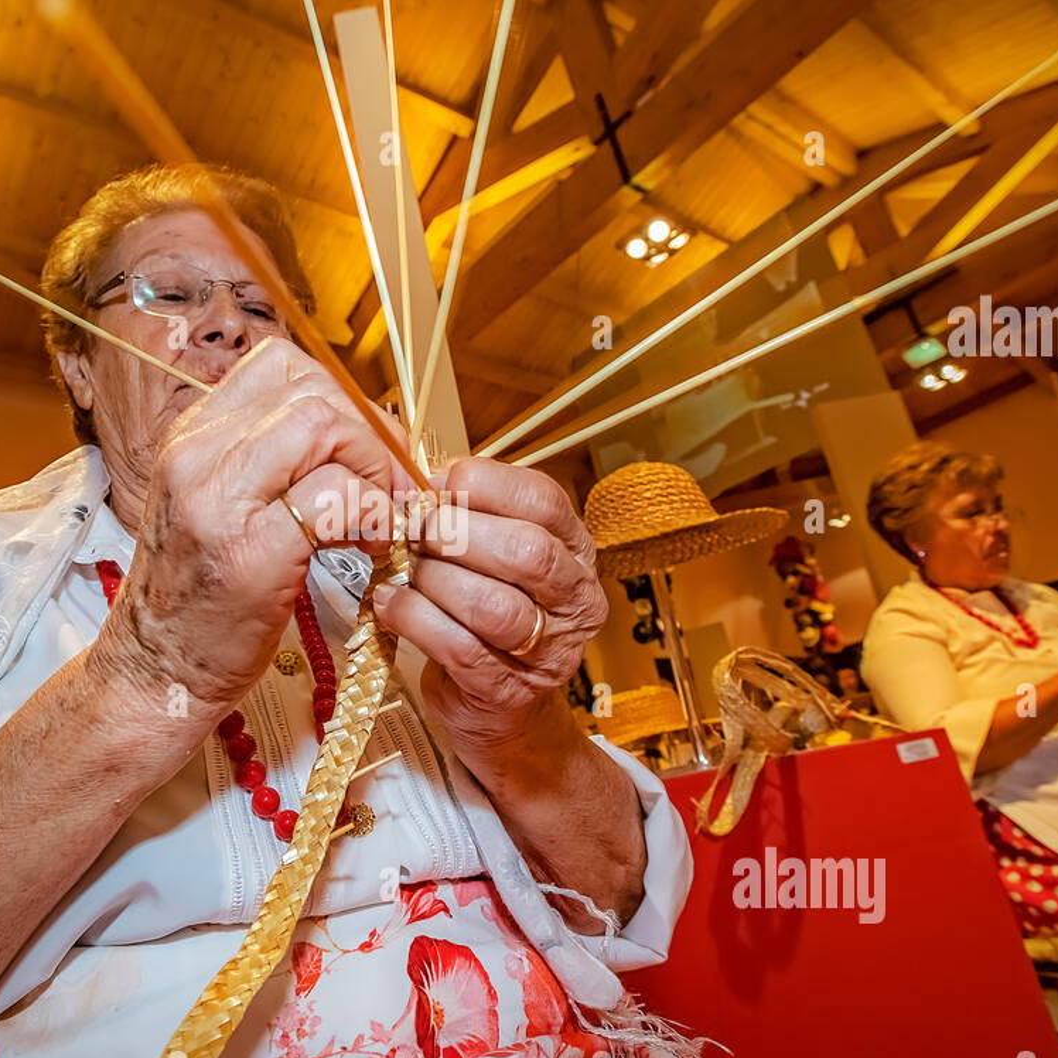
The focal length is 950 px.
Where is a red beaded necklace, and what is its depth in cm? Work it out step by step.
Position in the image: (234, 720)
Opposite edges: (113, 562), (293, 833)
Apparent size = sqrt((293 - 113)^2 + (833 - 562)^2) = 325 px
Physical size: about 18.9 cm
Distance from the camera = focal length * physical size / apparent size = 950 * 18.9 / 325 = 55.2 cm
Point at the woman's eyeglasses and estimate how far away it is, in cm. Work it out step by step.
Position in the image: (188, 294)
Opposite edges: (105, 283), (280, 310)
Apparent size = sqrt((280 - 105)^2 + (310 - 283)^2) = 177 px
Physical size: about 12.7 cm
Distance from the camera = focal length * physical size / apparent size = 950 * 12.7 / 177 = 68.2 cm
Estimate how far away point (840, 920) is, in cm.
87.4
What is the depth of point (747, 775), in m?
0.923
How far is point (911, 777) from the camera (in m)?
0.874
